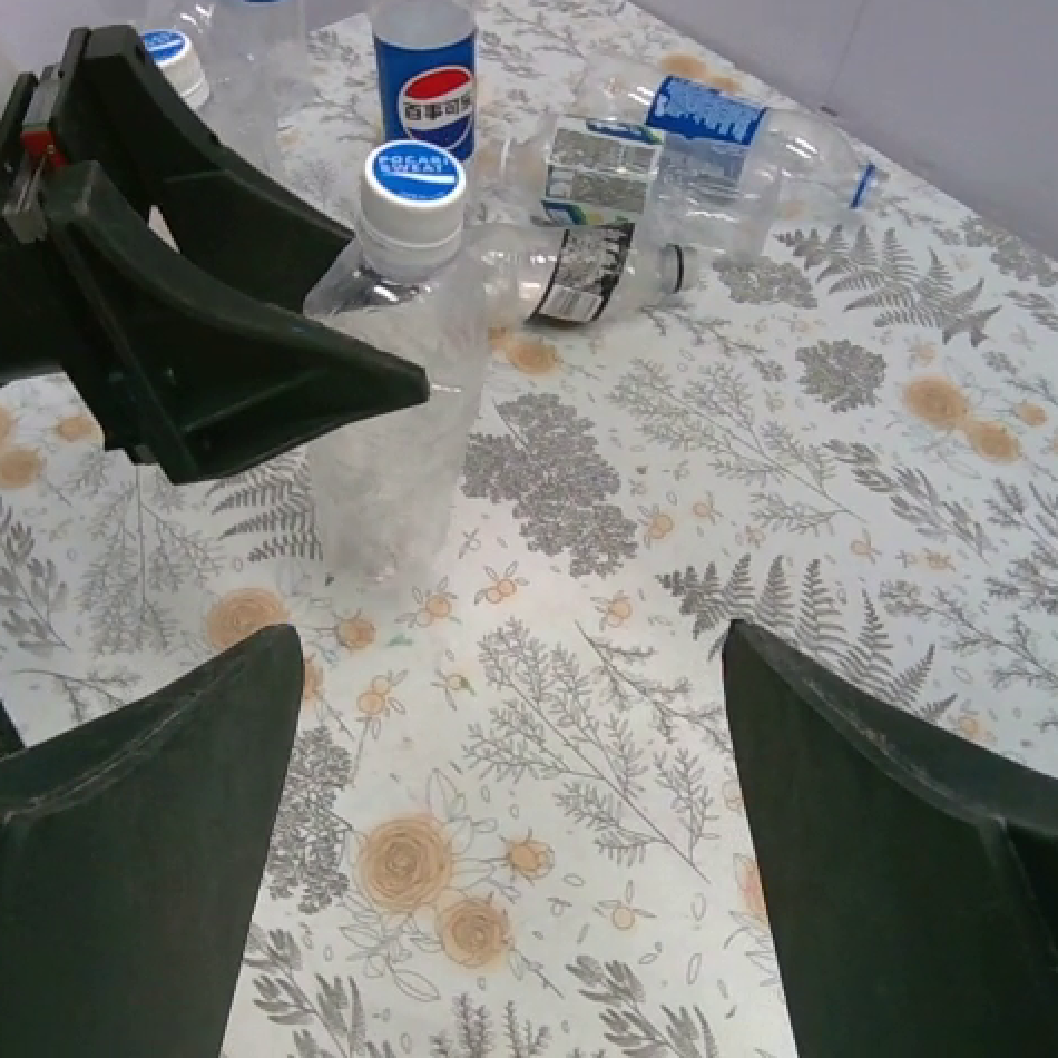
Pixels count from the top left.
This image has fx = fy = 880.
### How broad is the cap at pixel (x=413, y=188)?
2.9 cm

### I want to know how far the cap at pixel (x=413, y=188) is from the camera.
24.1 cm

### Could you estimate how far the bottle at pixel (x=422, y=27) is from the camera?
47.9 cm

